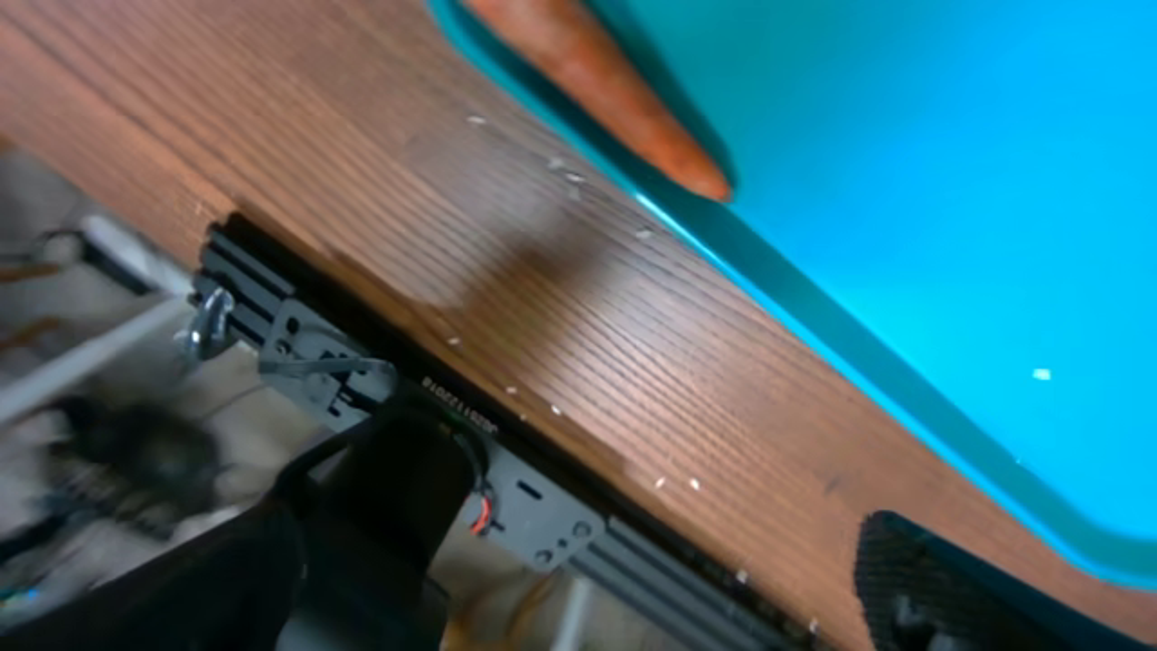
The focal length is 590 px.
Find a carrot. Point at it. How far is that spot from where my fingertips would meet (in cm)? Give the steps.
Where the fingertips would meet: at (574, 535), depth ≈ 9.5 cm
Carrot: at (552, 29), depth ≈ 18.6 cm
Ahead = object depth - fingertip depth = 18.6 - 9.5 = 9.1 cm
Right of the fingertips ≈ -0.8 cm
Down from the fingertips ≈ -12.9 cm
Straight-line distance = √(ahead² + right² + down²) = √(9.1² + (-0.8)² + (-12.9)²) = 15.8 cm
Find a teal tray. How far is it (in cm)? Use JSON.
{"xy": [926, 129], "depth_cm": 19.3}
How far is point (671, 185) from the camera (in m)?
0.220
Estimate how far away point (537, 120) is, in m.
0.228
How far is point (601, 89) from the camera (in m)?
0.195
